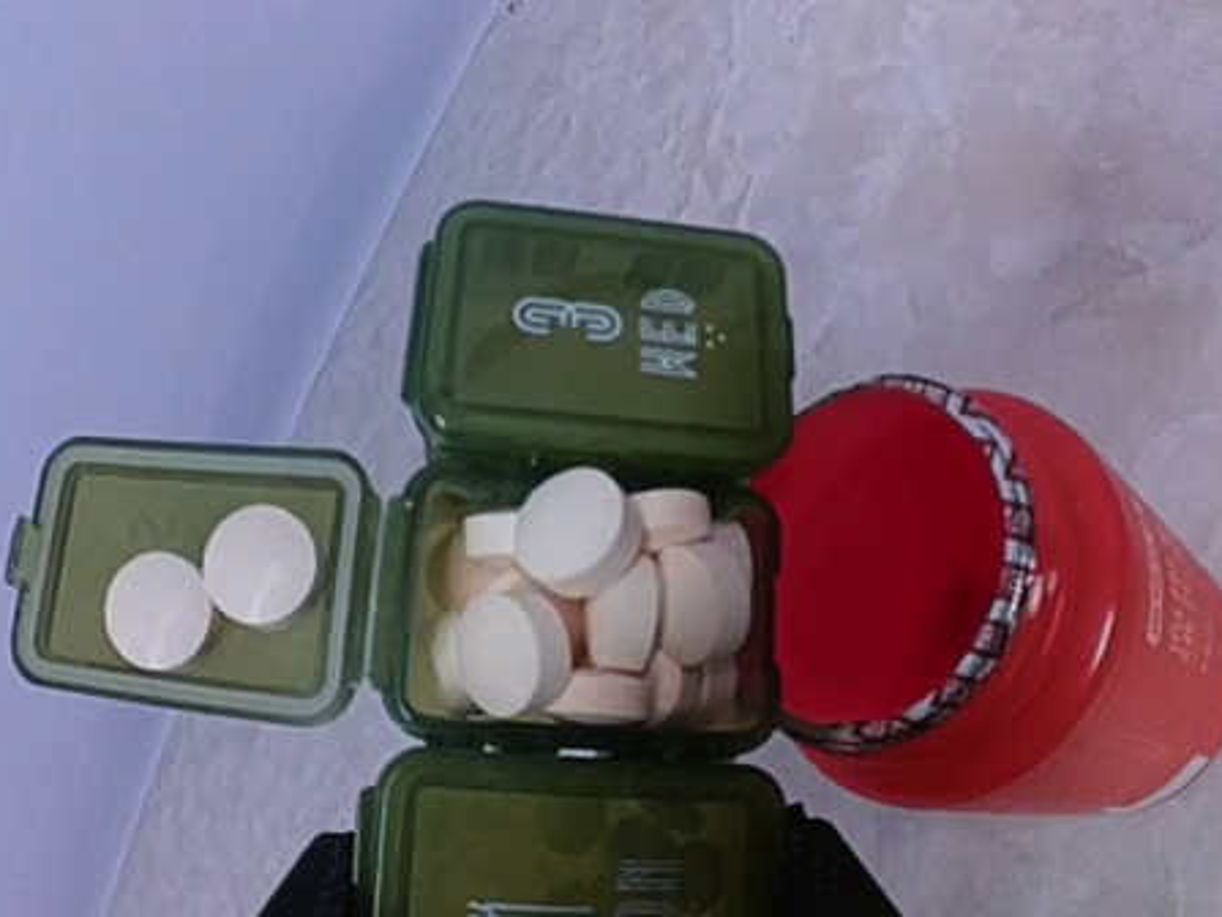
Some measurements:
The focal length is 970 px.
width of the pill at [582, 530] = 1.2 centimeters
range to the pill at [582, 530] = 9.1 centimeters
